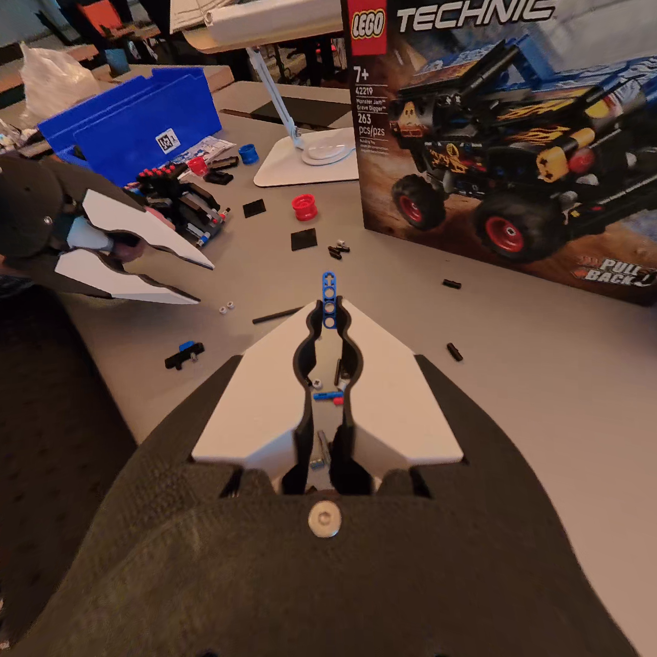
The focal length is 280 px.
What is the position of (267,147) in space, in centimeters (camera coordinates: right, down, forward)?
(-11.6, -34.4, 52.3)

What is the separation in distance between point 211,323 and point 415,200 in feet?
0.79

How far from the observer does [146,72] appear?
1.06 meters

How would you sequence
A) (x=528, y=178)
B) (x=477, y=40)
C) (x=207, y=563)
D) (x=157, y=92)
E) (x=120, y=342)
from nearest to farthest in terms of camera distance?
(x=207, y=563) < (x=477, y=40) < (x=528, y=178) < (x=120, y=342) < (x=157, y=92)

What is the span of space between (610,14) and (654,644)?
29.3 cm

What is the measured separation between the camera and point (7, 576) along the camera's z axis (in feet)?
0.58

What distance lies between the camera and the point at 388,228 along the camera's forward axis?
12.21 inches

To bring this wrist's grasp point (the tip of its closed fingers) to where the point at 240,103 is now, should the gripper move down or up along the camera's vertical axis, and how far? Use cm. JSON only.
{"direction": "up", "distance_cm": 55.4}

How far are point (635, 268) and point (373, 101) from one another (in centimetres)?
23.3

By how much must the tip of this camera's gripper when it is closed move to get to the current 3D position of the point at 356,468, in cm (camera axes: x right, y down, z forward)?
(1.9, 11.2, 3.9)

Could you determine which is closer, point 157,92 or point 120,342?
point 120,342

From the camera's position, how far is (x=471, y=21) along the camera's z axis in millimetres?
157

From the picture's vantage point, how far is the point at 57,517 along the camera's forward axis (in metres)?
0.19

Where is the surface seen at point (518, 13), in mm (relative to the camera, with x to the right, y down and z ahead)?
(100, -167, 146)

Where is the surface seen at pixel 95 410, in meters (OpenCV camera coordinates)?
(-0.206, 0.072, 0.244)

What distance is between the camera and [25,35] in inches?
166.56

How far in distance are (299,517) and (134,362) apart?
306 millimetres

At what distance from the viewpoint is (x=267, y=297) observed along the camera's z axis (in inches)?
11.88

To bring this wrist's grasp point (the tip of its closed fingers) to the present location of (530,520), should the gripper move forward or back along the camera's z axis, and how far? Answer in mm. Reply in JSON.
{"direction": "back", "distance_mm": 99}

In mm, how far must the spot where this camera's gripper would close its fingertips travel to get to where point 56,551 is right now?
243

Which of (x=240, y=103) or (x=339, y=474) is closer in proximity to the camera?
(x=339, y=474)

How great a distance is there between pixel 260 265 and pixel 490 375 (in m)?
0.26

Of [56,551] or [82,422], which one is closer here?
[56,551]

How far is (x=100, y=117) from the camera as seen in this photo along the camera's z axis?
593 millimetres

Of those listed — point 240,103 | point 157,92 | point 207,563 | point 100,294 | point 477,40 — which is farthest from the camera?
point 240,103

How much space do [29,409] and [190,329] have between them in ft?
0.50

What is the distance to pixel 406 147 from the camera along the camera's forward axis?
0.23 metres
